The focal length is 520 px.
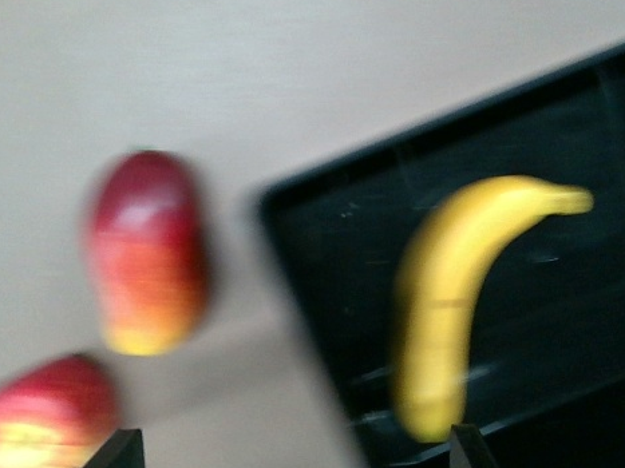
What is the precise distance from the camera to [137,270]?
28.7 centimetres

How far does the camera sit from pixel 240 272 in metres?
0.343

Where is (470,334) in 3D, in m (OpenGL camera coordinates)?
(0.110, -0.070, -0.355)

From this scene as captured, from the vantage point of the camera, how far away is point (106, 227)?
11.22 inches

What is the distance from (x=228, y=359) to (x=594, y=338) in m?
0.259

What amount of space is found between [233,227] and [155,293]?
0.069 m

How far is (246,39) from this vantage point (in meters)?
0.317

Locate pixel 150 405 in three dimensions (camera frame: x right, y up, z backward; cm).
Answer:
(-11.1, -11.8, -35.8)

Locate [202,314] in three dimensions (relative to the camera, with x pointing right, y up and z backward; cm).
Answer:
(-6.8, -5.0, -32.3)

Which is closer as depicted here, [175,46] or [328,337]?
[175,46]

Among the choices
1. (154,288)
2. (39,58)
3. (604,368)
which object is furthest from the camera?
(604,368)

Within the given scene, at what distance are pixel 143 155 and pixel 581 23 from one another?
280 mm

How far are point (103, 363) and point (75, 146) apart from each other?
14.3 cm

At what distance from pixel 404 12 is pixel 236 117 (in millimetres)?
122

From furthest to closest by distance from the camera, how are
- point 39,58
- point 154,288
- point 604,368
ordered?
point 604,368 > point 39,58 > point 154,288

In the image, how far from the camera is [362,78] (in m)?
0.323

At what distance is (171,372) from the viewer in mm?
354

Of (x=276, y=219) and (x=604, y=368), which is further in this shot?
(x=604, y=368)

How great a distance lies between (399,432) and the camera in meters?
0.364

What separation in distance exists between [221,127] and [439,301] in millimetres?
171

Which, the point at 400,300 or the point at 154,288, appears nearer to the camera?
the point at 154,288

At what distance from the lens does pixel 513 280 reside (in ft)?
1.144

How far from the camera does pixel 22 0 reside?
0.308m
